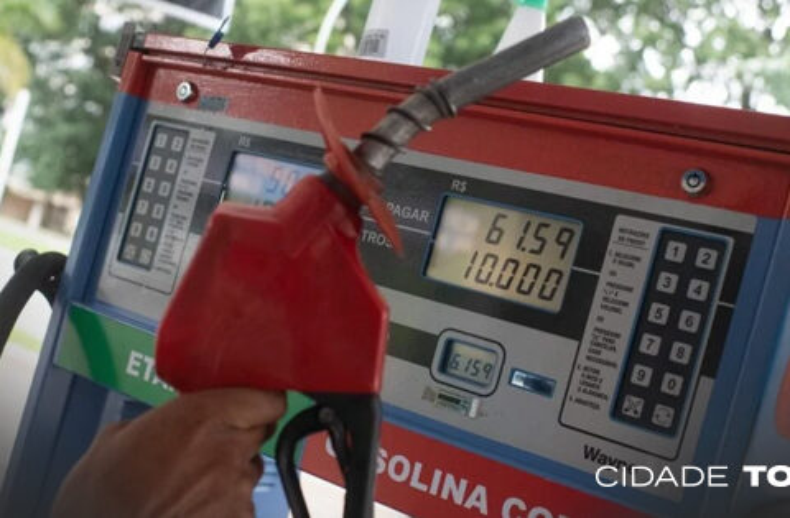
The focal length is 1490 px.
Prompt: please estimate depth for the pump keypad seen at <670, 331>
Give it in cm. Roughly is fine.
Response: About 116cm

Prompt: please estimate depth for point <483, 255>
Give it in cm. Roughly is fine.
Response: About 127cm

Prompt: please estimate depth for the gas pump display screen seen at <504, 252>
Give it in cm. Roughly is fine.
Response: About 126cm

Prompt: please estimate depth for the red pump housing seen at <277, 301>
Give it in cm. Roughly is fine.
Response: About 100cm

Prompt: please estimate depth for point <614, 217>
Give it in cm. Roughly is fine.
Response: About 120cm

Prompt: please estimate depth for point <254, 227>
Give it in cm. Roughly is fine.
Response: About 99cm

